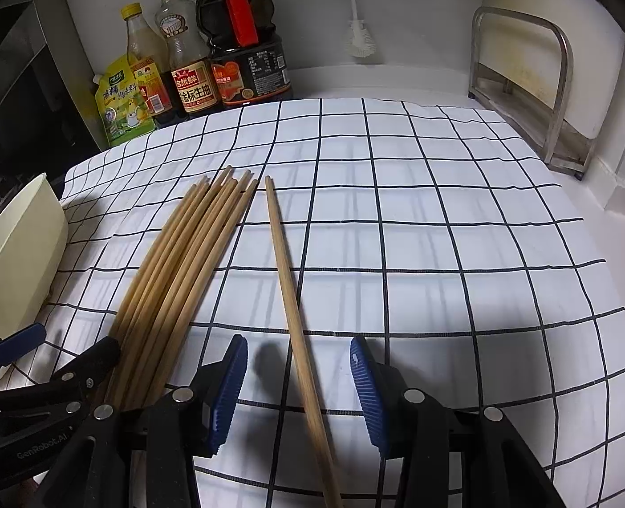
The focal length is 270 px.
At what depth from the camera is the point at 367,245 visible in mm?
163

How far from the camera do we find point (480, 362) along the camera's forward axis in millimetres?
108

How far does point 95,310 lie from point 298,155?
0.715ft

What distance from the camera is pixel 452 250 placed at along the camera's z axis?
0.153 m

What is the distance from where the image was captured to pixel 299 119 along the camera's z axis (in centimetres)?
27.0

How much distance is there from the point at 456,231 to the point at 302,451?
6.08 inches

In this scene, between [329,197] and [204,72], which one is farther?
[204,72]

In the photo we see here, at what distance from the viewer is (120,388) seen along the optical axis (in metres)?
0.113

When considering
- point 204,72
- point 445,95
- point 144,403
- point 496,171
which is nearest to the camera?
point 144,403

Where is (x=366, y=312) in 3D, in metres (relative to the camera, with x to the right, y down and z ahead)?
(0.028, 0.030, 0.136)

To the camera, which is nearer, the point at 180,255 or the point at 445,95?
the point at 180,255

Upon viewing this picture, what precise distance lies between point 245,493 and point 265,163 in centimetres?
24.3

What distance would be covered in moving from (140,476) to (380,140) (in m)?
0.307

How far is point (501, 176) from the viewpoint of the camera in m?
0.185

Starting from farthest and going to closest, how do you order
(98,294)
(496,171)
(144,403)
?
1. (496,171)
2. (98,294)
3. (144,403)

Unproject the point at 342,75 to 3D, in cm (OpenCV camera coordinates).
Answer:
(4.8, -27.5, 35.6)

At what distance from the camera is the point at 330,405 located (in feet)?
0.355

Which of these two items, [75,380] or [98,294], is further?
[98,294]

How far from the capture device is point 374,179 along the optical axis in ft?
0.671

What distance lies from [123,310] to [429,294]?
0.190m

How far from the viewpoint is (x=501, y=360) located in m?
0.106

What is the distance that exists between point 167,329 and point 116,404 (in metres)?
0.056

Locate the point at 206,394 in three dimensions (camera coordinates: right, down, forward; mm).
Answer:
(-33, 44, 73)
